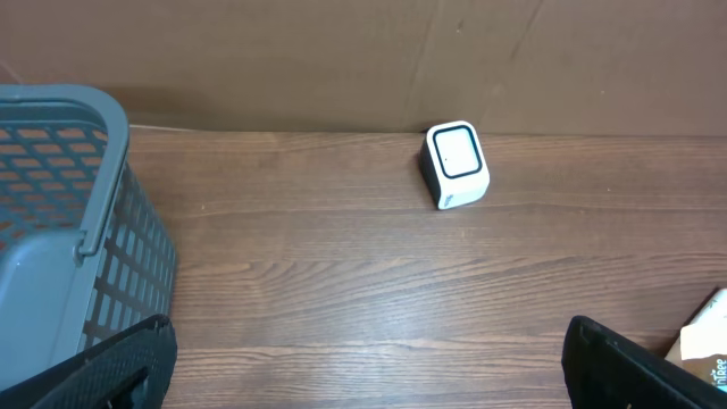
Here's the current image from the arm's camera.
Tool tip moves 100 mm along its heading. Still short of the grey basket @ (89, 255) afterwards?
Yes
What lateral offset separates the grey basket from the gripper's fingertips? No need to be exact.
223 mm to the left
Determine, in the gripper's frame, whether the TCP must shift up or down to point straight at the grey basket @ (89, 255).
Down
